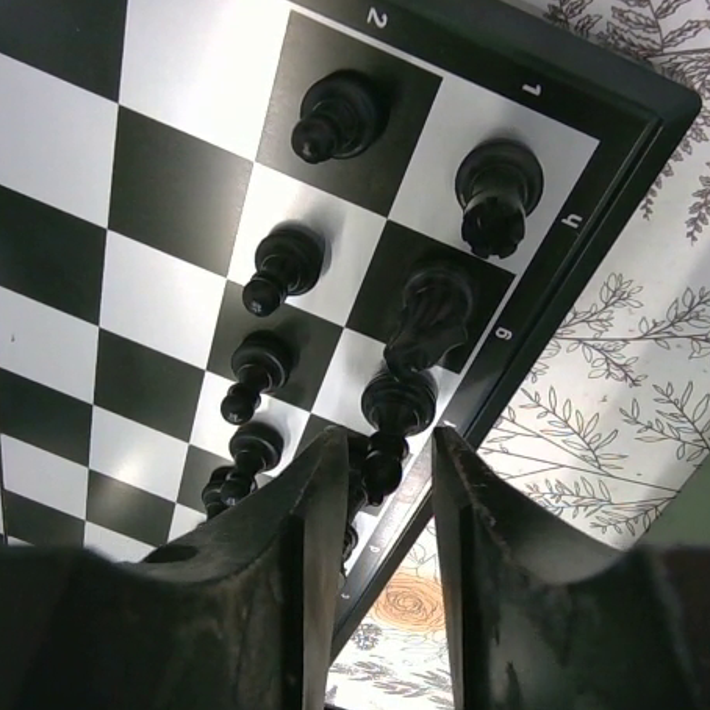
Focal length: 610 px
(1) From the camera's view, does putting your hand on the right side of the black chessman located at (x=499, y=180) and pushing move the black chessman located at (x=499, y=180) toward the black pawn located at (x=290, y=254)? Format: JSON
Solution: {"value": "yes"}
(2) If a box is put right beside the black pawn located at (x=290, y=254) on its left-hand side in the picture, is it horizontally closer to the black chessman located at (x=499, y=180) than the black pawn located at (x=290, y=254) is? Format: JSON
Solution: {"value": "no"}
